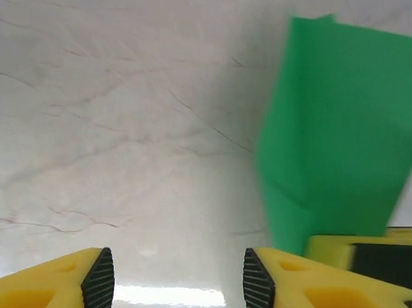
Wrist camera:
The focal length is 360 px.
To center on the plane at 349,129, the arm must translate right.
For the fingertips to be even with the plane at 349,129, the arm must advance 3.7 in.
